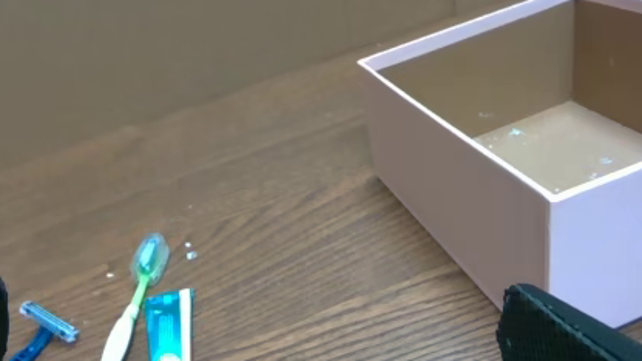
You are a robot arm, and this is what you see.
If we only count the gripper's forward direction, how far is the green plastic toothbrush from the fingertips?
Roughly 21.4 cm ahead of the tips.
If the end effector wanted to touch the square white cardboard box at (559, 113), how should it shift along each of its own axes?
The gripper should go 24.7 cm right, 10.0 cm down and 30.0 cm forward.
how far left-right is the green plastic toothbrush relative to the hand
8.1 cm left, roughly.
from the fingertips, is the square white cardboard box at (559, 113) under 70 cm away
yep
